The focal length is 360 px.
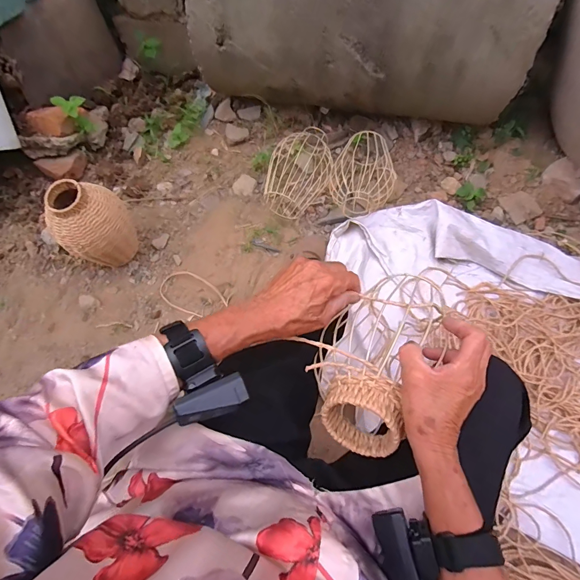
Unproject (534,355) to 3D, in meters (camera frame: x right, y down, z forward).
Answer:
(0.605, 0.163, 0.888)

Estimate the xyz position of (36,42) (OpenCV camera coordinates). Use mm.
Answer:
(-738, -720, 1045)

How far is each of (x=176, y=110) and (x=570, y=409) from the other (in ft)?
4.738

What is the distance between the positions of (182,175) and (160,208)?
0.138 meters

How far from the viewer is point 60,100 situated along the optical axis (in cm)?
104.6

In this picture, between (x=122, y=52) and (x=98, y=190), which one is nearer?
(x=98, y=190)

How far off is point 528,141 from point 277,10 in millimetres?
848

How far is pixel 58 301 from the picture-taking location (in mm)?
1015

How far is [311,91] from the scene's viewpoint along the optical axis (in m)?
1.033

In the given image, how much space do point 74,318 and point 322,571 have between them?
38.23 inches

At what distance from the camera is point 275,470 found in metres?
0.369

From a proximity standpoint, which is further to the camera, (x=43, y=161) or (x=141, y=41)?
(x=141, y=41)

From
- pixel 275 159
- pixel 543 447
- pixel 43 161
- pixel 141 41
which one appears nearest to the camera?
pixel 543 447

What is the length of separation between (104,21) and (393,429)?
5.009 feet

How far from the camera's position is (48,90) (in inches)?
44.50

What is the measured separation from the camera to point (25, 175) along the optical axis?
44.28 inches

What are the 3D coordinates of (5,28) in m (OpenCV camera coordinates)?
(-0.761, -0.698, 0.958)

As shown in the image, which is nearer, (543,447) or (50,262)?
(543,447)

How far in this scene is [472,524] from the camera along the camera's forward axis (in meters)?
0.304

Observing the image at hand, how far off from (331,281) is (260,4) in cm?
84.2

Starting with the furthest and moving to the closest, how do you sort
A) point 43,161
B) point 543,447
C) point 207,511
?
point 43,161 > point 543,447 > point 207,511

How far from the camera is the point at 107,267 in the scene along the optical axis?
1030mm

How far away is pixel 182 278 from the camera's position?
1011 millimetres
